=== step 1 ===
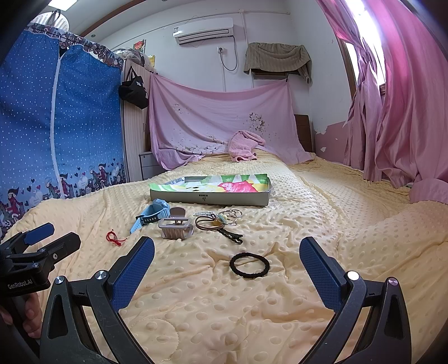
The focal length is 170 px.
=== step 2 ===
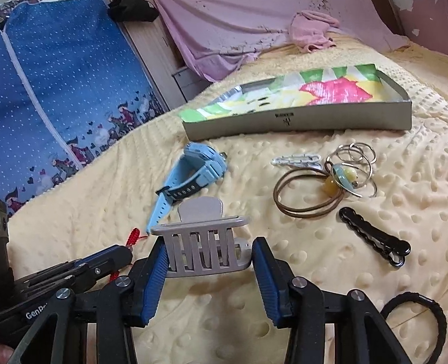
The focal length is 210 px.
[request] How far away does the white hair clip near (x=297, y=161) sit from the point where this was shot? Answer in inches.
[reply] 7
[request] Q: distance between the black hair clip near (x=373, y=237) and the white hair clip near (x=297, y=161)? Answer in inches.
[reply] 4
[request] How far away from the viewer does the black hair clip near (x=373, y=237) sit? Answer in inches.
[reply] 4
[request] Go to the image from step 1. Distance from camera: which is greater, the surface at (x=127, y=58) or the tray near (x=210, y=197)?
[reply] surface at (x=127, y=58)
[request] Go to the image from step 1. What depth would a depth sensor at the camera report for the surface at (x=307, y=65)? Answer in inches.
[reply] 60
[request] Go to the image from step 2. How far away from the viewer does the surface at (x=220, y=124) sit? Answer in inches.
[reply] 12
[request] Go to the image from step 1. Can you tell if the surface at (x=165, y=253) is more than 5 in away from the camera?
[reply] Yes.
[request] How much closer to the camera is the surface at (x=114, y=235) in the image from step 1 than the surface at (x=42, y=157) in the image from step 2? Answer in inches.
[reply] 13
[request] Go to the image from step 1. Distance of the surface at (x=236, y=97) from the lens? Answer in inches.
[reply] 72
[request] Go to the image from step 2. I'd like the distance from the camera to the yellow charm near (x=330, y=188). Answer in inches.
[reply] 6
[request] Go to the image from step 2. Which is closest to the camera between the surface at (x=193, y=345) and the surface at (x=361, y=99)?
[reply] surface at (x=193, y=345)
